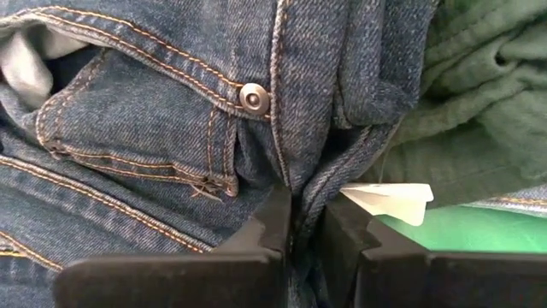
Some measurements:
- Measuring horizontal pixel position from the image's left edge, is the metal rivet nearer to that edge than the white tag at (397, 200)?
- Yes
- If crop_x is updated from the metal rivet's center x to the white tag at (397, 200)'s center x, does the crop move toward the left or right?
- Right
